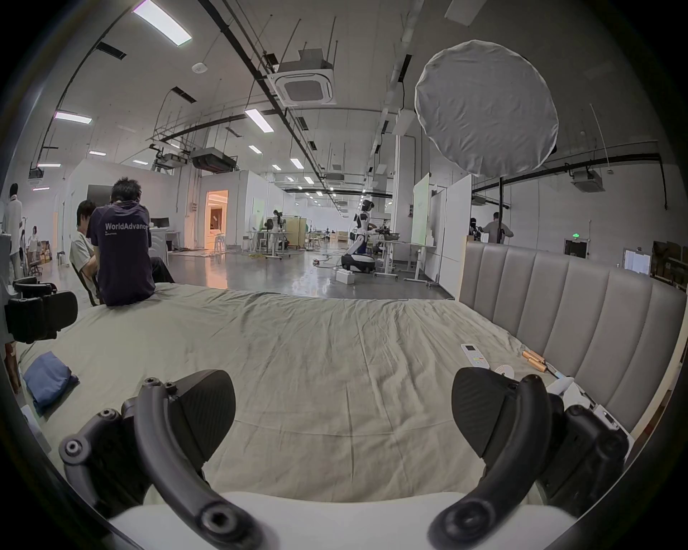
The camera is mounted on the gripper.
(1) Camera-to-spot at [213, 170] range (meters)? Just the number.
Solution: 5.57
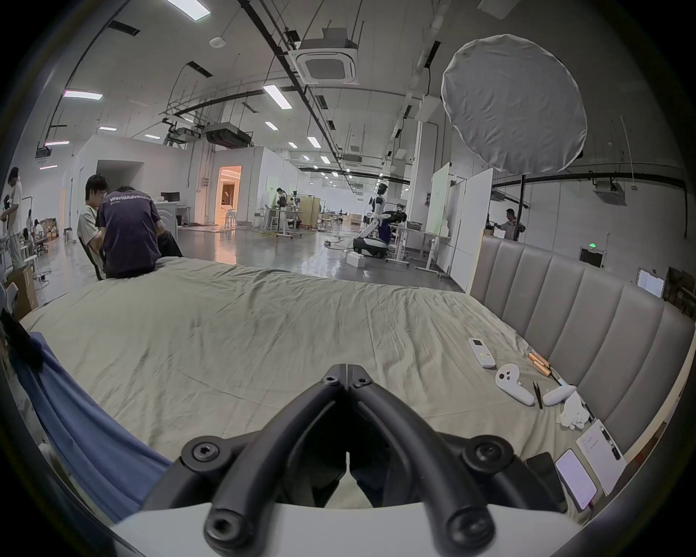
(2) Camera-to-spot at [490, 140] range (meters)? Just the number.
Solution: 0.80
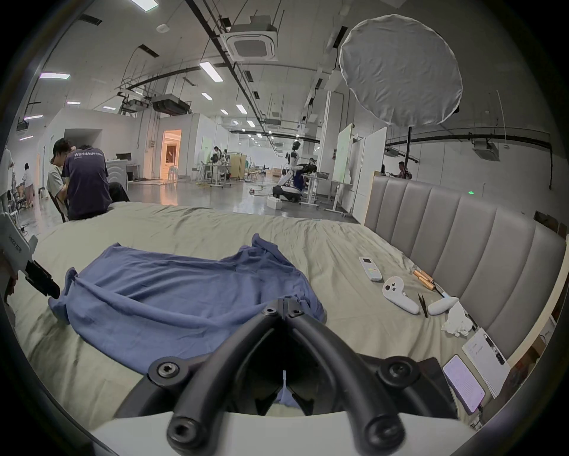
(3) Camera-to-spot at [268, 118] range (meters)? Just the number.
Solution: 6.47
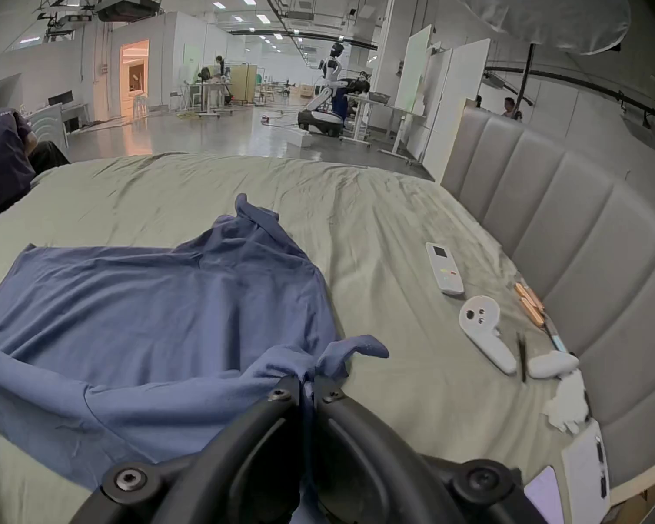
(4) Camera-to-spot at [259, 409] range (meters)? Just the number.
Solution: 0.07
